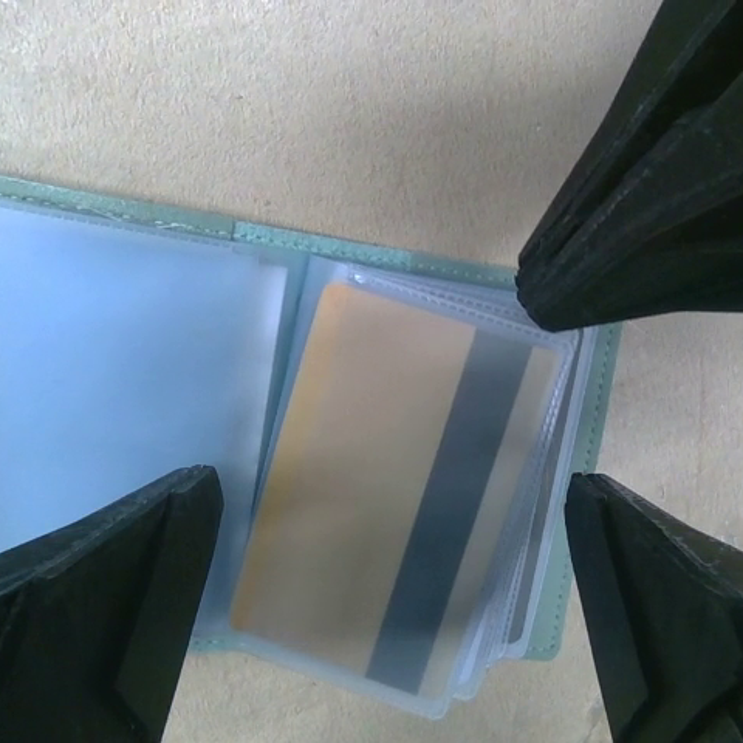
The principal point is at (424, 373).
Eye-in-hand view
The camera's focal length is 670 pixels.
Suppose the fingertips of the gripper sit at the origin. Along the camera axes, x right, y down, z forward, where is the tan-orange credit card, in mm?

(6, -19, 1)

